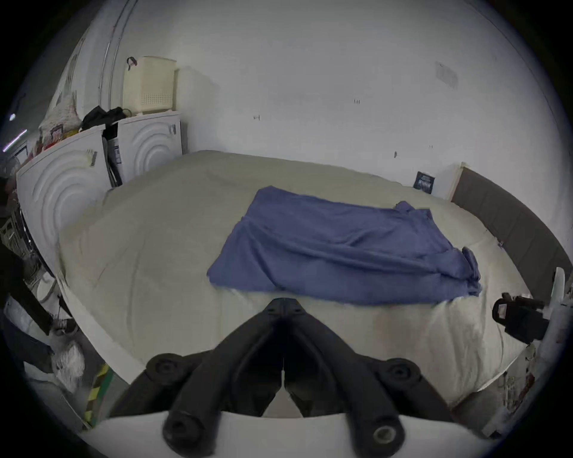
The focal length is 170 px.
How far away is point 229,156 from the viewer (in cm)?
98.4

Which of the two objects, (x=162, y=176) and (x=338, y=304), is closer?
(x=338, y=304)

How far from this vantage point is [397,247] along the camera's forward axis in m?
0.348

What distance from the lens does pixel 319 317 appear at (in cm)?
21.4

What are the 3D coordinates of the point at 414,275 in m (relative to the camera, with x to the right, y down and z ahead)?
(0.260, 0.094, 0.274)

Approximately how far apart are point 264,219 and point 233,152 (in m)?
1.013

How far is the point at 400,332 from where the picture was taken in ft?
0.616

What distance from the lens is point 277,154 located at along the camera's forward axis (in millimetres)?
1106

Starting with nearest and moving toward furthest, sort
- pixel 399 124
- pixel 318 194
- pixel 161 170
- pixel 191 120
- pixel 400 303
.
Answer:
1. pixel 400 303
2. pixel 318 194
3. pixel 161 170
4. pixel 399 124
5. pixel 191 120

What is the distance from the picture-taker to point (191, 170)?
27.23 inches

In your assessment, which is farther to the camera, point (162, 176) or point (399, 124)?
point (399, 124)

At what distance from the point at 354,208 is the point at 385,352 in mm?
399

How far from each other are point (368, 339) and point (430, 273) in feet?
0.756

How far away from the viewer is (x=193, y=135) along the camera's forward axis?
1119mm

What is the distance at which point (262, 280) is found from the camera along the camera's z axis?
0.252 m

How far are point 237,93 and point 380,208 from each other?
1172 mm

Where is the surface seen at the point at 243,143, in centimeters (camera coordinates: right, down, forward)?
(-31.7, -62.5, 110.6)

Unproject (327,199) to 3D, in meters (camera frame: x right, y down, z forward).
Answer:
(0.127, -0.094, 0.518)

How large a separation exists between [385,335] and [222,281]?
0.260m

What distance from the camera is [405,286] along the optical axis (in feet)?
0.834

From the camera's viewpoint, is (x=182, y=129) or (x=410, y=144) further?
(x=182, y=129)

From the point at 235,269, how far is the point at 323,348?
226 millimetres

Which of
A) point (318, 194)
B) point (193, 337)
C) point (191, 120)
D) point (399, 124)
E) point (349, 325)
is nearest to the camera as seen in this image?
point (193, 337)
